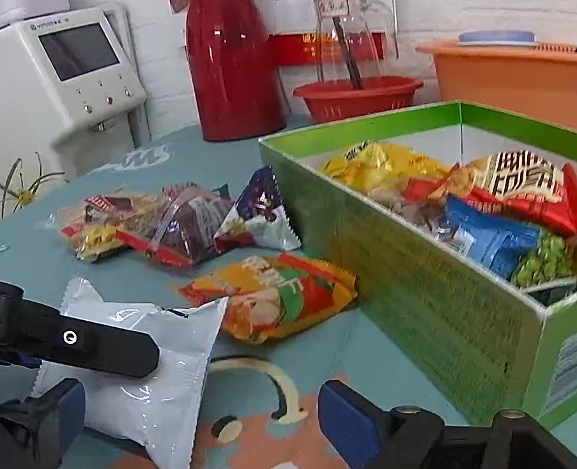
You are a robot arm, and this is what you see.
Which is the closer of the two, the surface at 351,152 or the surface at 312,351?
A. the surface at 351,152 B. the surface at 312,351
B

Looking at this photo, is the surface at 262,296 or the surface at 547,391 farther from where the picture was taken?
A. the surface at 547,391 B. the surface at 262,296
B

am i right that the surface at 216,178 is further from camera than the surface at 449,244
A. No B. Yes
B

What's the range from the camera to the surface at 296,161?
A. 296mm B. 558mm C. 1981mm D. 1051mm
A

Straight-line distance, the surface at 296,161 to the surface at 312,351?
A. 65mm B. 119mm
B

